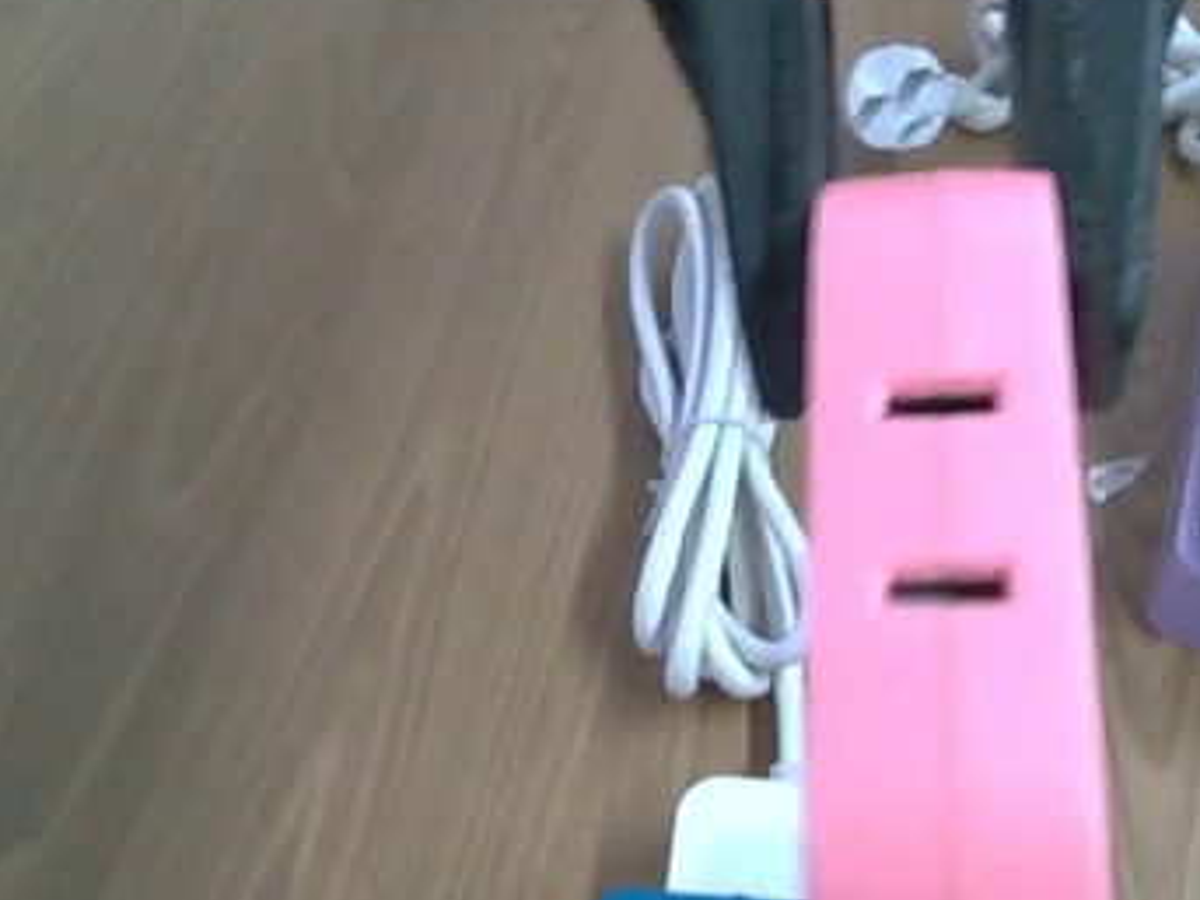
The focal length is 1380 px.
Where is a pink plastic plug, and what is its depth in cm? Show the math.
Position in the image: (960, 814)
Edges: (809, 640), (1093, 640)
Size in pixels = 1093 − 809 = 284 px
Physical size ≈ 1.6 cm
Distance from the camera = focal length × physical size / size in pixels = 1380 × 1.6 / 284 = 7.8 cm
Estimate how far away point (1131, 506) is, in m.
0.386
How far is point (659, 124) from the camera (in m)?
0.485
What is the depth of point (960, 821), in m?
0.075
